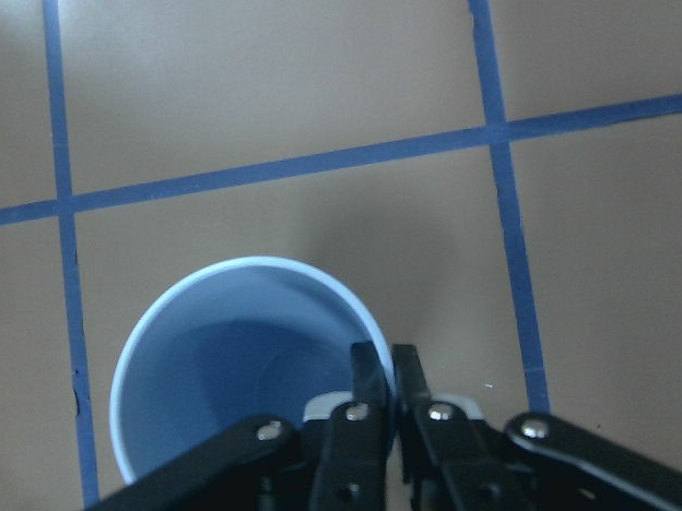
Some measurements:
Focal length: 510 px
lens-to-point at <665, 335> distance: 24 centimetres
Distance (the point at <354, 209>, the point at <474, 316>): 8 centimetres
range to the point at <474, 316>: 25 centimetres
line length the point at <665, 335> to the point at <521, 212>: 9 centimetres
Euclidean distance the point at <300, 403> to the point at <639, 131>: 21 centimetres
